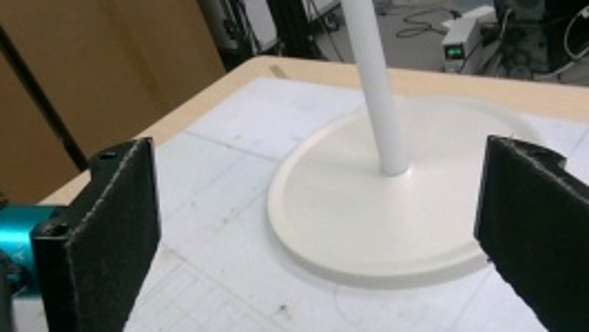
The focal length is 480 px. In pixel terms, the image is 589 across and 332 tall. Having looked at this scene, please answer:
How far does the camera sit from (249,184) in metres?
0.44

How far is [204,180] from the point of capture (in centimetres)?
46.8

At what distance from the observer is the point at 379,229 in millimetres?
328

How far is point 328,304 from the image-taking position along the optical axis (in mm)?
305

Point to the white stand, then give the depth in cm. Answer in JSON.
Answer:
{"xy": [379, 182], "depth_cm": 36.8}

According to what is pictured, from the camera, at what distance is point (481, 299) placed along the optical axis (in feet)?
0.91

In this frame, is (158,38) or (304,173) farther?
(158,38)

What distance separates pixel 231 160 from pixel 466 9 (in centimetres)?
205.5

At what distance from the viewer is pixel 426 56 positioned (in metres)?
1.97

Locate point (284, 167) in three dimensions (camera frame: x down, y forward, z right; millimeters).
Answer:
(1, 424, -9)

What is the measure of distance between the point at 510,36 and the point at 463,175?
56.86 inches

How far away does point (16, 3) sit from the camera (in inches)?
62.86

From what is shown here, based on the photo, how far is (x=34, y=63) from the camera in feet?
5.51

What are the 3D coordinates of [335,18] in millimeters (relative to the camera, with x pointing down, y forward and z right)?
(-783, 2545, 214)

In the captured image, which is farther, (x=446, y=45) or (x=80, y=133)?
(x=80, y=133)

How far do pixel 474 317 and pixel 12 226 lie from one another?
25.2 cm

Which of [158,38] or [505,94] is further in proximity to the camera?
[158,38]

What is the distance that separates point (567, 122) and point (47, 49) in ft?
5.82
